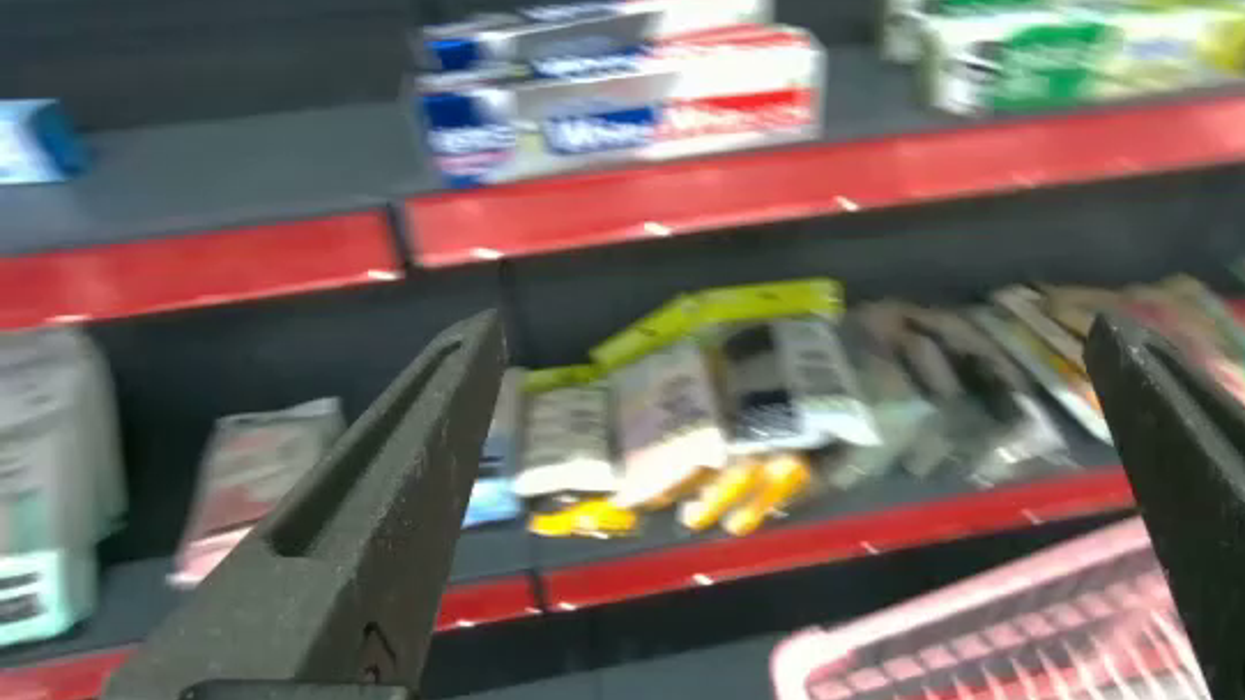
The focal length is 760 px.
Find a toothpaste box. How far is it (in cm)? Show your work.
Pixel: (719, 90)
Edge pixels: (430, 132), (822, 77)
Size in the image = √((822 - 430)² + (132 - 77)²) = 396 px
True size ≈ 24.3 cm
Distance from the camera = focal length × true size / size in the image = 760 × 24.3 / 396 = 46.6 cm
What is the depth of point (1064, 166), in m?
0.53
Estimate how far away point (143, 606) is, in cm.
77.0
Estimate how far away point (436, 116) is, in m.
0.44
